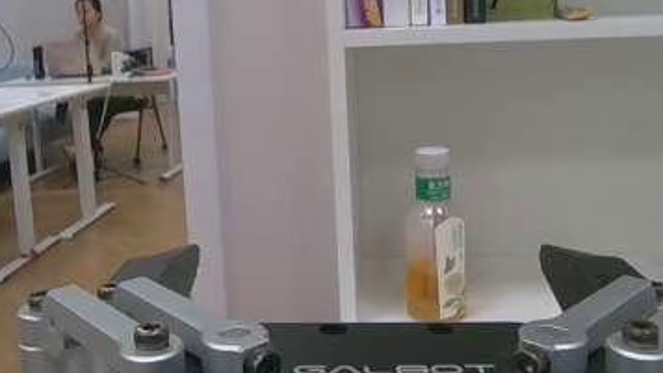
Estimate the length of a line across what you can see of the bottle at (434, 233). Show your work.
True size ~ 6.3 cm
Endpoints: (407, 233), (463, 233)
Size in pixels = 463 - 407 = 56 px
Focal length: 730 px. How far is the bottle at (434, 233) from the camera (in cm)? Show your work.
Distance = focal length * true size / size in pixels = 730 * 6.3 / 56 = 82.1 cm
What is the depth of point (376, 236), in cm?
106.5
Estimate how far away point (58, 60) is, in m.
4.616
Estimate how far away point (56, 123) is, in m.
4.907
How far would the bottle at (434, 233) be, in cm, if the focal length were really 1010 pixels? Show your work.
Distance = focal length * true size / size in pixels = 1010 * 6.3 / 56 = 113.6 cm
